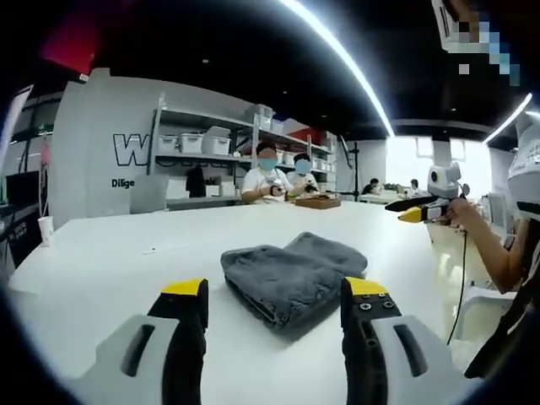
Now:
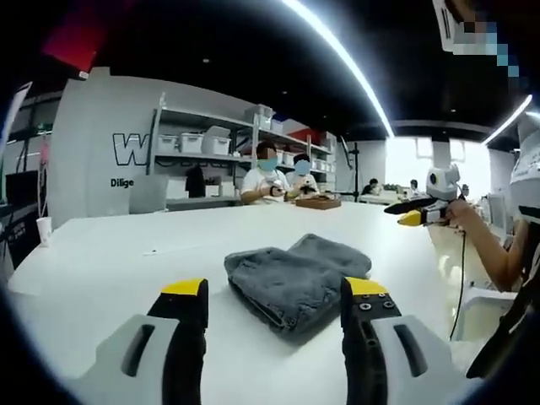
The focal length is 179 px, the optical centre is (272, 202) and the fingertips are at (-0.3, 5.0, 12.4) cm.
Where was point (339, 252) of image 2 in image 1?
[334, 250]
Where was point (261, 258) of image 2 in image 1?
[256, 255]
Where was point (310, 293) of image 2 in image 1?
[303, 289]
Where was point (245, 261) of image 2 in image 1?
[240, 258]
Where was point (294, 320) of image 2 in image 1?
[285, 315]
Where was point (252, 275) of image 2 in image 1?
[246, 272]
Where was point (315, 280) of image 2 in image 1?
[308, 277]
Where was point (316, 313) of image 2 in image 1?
[309, 309]
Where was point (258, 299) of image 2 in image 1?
[251, 295]
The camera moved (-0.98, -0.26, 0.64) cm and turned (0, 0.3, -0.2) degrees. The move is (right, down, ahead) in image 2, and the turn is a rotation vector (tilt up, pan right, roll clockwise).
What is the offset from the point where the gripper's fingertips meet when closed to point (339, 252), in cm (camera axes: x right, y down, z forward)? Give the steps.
Same point in image 1: (334, 250)
Lens distortion: small
Corrected for the turn = (334, 250) rotated by (0, -0.3, 0.2) degrees = (333, 250)
Parallax in x = 333 − 339 = -6 px, too small to triangulate
Depth ≈ 32.9 cm
Right of the camera ≈ 13.3 cm
Down from the camera ≈ 10.0 cm
From the fingertips = (right, down, depth) − fingertips = (13.3, 10.0, 32.9) − (-0.3, 5.0, 12.4) = (13.6, 5.0, 20.5) cm
If I closed now, would that point be between the fingertips? no
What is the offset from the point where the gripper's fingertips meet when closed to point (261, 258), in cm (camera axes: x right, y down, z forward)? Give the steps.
Same point in image 1: (256, 255)
Lens distortion: small
Corrected for the turn = (256, 255) rotated by (0, -0.3, 0.2) degrees = (255, 255)
Parallax in x = 255 − 261 = -6 px, too small to triangulate
Depth ≈ 28.2 cm
Right of the camera ≈ -1.9 cm
Down from the camera ≈ 9.1 cm
From the fingertips = (right, down, depth) − fingertips = (-1.9, 9.1, 28.2) − (-0.3, 5.0, 12.4) = (-1.6, 4.1, 15.8) cm
If I closed now, would that point be between the fingertips? no
